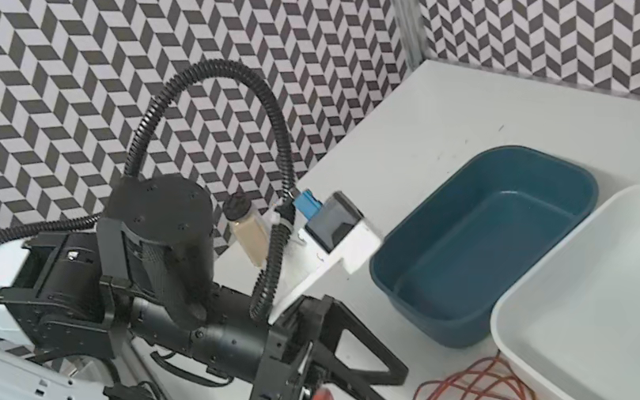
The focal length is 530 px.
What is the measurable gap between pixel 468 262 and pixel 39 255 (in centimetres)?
52.7

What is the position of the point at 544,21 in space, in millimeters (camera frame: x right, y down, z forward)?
(309, -227, 839)

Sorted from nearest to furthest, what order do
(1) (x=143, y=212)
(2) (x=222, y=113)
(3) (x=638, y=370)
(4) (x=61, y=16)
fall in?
(1) (x=143, y=212) < (3) (x=638, y=370) < (4) (x=61, y=16) < (2) (x=222, y=113)

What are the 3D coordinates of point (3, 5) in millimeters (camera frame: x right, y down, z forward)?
(-383, -217, 639)

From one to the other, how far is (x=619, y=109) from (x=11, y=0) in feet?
2.52

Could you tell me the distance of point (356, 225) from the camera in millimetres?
350

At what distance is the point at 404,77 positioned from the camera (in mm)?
1083

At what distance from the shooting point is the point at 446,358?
0.61 m

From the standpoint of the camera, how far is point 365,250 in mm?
352

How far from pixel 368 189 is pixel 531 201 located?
241 millimetres

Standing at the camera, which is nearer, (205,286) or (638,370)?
(205,286)

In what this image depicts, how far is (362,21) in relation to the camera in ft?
3.23

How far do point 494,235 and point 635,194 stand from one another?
162 mm

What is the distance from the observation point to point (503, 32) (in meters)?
0.90

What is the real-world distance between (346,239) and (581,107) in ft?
1.86

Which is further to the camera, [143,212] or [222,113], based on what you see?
[222,113]

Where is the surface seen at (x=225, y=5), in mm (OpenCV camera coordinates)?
(-142, -262, 821)

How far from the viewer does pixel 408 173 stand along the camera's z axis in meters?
0.87

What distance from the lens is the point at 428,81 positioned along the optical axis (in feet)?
3.41

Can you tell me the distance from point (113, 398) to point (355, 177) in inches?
21.59

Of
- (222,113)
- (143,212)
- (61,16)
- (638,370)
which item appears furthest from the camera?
(222,113)

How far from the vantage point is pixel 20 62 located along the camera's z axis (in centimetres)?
66.5

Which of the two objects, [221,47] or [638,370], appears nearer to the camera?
[638,370]
